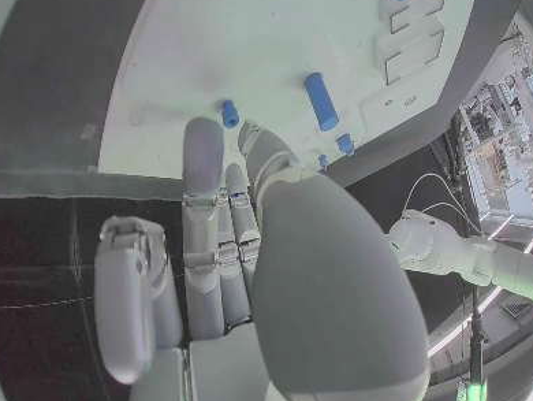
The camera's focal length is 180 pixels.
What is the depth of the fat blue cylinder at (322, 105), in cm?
13.0
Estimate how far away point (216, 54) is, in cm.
10.4
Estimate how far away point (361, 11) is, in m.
0.101
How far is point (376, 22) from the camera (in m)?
0.110
